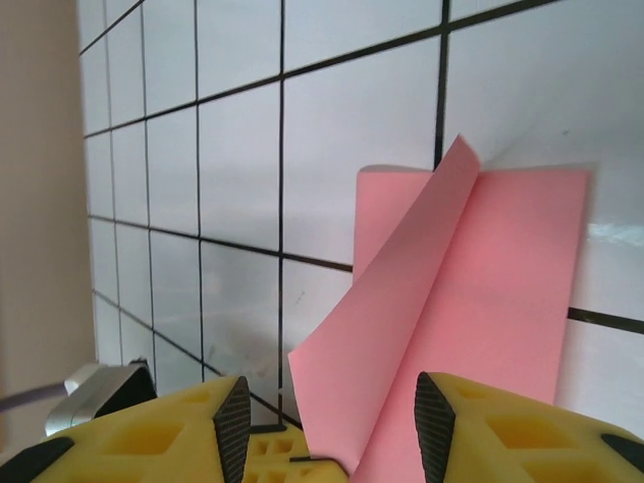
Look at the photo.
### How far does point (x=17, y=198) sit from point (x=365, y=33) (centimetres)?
58.2

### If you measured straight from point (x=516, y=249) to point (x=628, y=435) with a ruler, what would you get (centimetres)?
8.6

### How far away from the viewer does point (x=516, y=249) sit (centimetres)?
14.0

